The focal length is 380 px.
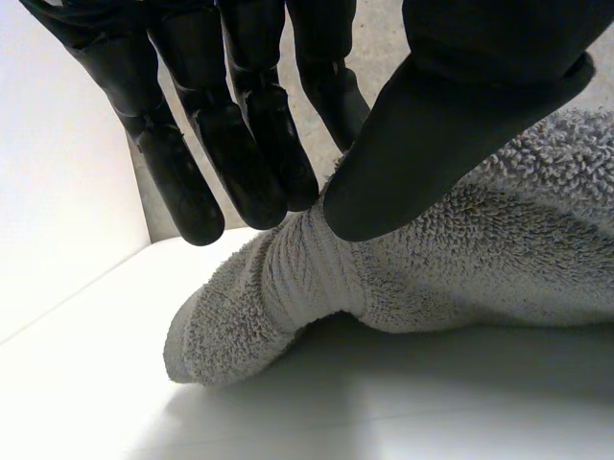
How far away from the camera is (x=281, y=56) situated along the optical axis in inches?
25.54

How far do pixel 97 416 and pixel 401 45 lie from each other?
675 mm

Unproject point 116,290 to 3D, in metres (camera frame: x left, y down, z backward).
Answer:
(0.223, 0.067, -0.437)

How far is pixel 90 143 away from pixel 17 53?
0.138m

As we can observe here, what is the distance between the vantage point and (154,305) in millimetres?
373

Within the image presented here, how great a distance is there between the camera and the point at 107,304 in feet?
1.301

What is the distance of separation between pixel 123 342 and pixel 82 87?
42.3 centimetres

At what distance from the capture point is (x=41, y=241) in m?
0.413

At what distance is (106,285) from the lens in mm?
464

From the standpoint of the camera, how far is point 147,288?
16.87 inches

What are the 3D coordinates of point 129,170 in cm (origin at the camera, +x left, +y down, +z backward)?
(30.9, -11.0, -65.2)

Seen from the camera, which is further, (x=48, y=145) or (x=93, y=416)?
(x=48, y=145)

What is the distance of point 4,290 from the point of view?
1.158 ft

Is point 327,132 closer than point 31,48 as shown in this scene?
No

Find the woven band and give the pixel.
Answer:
(312, 269)

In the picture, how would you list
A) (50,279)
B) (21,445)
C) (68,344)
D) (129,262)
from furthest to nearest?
(129,262), (50,279), (68,344), (21,445)

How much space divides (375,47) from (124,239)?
0.529m

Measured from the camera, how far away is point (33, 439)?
201 millimetres
